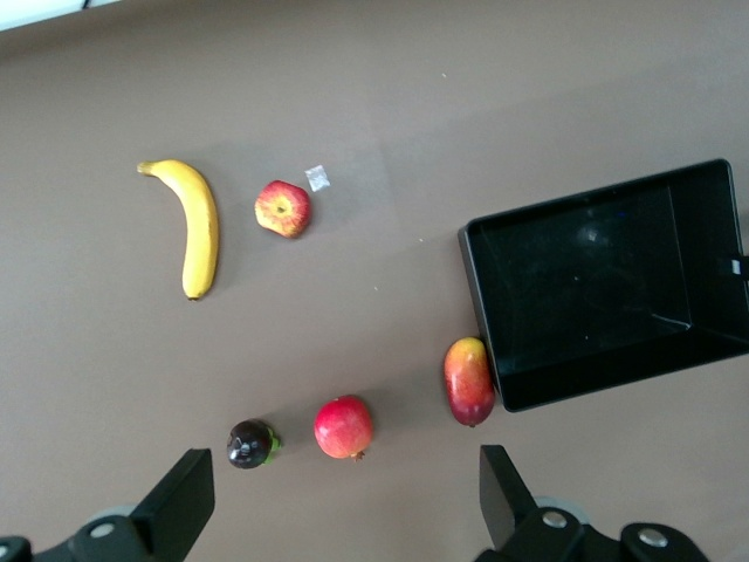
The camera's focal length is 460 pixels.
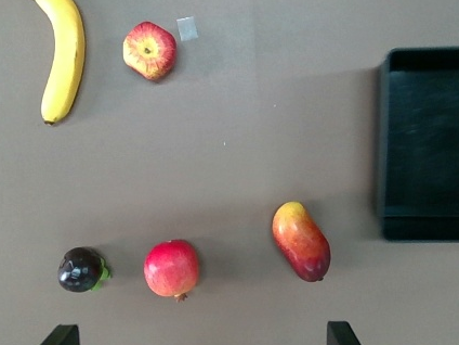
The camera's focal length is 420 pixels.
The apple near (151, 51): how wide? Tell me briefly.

Close to 6.8 centimeters.

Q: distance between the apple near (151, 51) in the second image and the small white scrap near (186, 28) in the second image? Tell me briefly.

Estimated: 7.7 centimeters.

